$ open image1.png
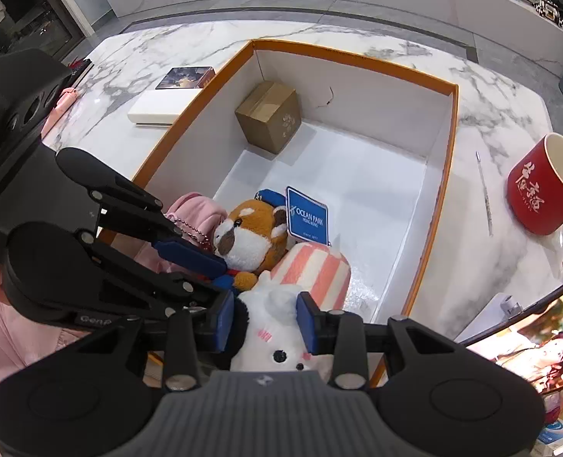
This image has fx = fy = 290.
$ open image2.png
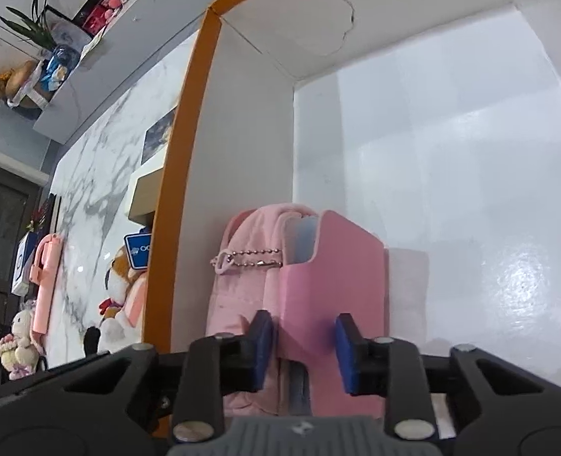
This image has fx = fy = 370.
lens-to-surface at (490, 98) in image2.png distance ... 0.211 meters
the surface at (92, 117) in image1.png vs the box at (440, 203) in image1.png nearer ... the box at (440, 203) in image1.png
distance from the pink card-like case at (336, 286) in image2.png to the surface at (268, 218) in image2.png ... 0.043 meters
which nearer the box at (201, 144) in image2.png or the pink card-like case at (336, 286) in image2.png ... the pink card-like case
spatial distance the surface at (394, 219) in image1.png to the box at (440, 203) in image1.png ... 0.116 meters
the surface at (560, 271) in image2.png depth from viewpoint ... 0.157 meters
